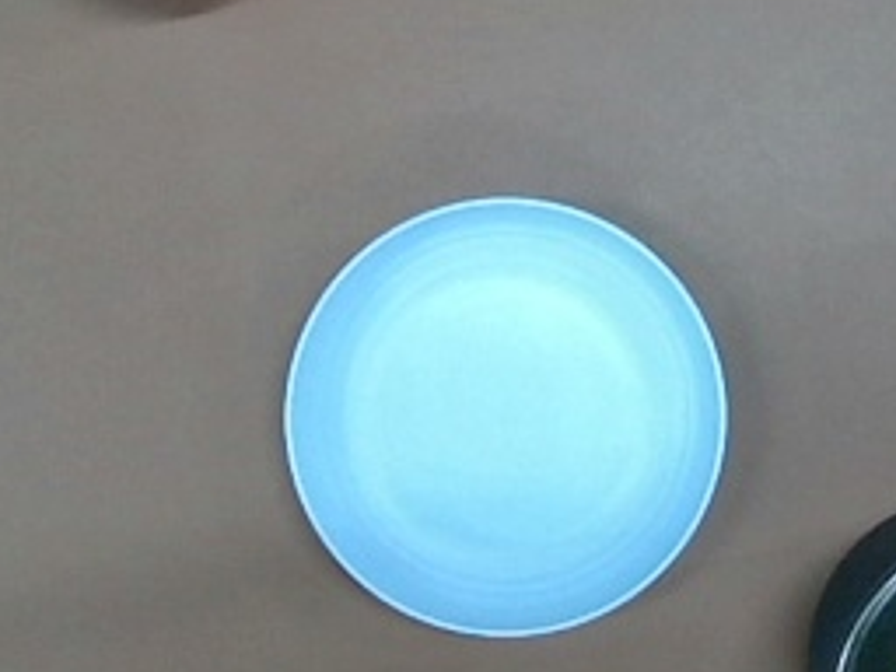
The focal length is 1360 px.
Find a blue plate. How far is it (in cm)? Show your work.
Location: (505, 418)
Opposite edges: (285, 420), (729, 420)
Size in the image = 729 - 285 = 444 px
Physical size: about 20.1 cm
Depth = focal length * physical size / size in the image = 1360 * 20.1 / 444 = 61.6 cm
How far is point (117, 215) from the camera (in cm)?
62.6
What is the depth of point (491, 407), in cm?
63.0
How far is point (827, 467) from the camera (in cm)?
63.3
